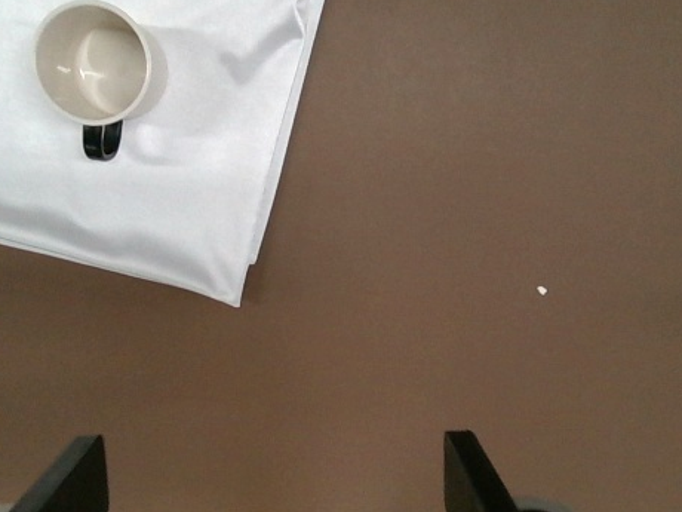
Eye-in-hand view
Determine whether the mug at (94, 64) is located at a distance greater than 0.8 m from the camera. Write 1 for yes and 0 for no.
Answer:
0
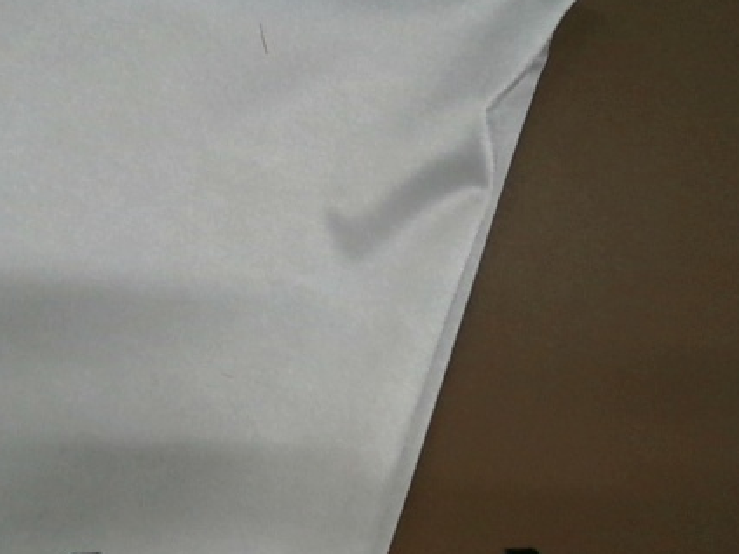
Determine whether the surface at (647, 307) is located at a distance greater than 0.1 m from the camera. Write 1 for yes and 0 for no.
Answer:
1
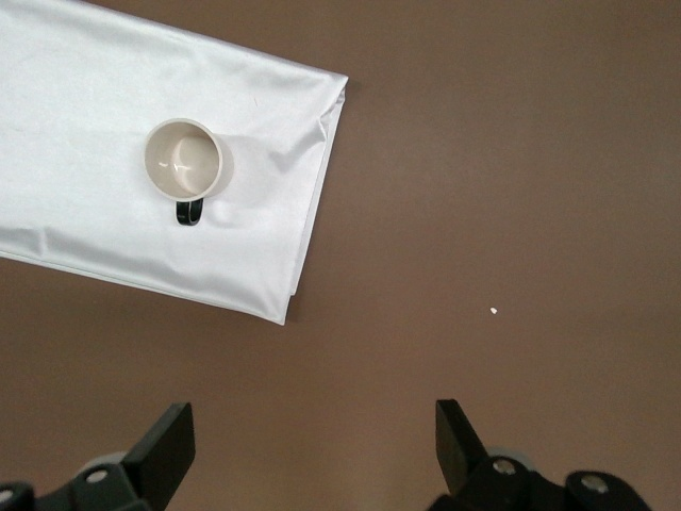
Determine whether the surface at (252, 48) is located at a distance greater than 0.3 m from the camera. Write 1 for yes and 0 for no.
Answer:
1
